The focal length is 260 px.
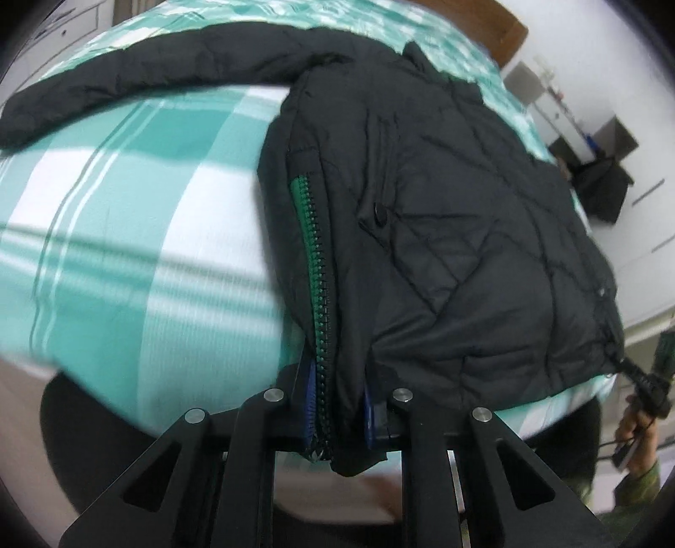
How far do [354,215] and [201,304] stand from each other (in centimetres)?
8.5

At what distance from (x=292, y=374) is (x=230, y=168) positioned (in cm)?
13.3

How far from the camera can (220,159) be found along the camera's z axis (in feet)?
0.485

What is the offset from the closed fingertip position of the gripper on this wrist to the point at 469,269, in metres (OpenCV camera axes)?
(0.081, -0.041, 0.010)

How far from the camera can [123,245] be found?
10.8 cm

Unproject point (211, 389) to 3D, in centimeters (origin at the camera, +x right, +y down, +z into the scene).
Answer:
(-5.8, 5.2, 10.5)

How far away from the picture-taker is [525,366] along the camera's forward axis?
0.425 ft

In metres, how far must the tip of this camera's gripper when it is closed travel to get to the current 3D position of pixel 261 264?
0.058

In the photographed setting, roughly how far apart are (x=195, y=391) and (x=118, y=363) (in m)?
0.044

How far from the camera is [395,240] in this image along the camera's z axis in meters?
0.135

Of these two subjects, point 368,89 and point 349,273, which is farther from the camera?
point 368,89

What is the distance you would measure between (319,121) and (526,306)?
18.1 centimetres

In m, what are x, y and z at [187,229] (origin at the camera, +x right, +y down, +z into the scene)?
(-0.081, -0.027, 0.125)

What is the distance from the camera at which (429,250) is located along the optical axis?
0.454ft

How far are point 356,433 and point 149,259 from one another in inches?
5.05

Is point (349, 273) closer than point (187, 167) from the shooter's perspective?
Yes

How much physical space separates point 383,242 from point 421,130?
5.20 inches

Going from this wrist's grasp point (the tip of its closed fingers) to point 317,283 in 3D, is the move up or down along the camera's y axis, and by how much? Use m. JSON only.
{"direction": "up", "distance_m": 0.033}

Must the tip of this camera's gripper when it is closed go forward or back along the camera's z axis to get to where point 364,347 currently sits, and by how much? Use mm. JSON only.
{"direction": "back", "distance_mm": 38}

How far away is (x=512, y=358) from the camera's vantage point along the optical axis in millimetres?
127

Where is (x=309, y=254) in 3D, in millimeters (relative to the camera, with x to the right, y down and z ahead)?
(-10, -10, 100)

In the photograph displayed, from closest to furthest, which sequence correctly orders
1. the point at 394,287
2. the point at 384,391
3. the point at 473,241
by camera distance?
1. the point at 384,391
2. the point at 394,287
3. the point at 473,241

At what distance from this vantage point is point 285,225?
0.355 feet

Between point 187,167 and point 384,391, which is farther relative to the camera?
point 187,167

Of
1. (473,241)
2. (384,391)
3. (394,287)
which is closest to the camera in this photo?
(384,391)

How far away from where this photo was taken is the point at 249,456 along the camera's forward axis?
5.1 centimetres

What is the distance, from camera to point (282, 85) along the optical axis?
19.8cm
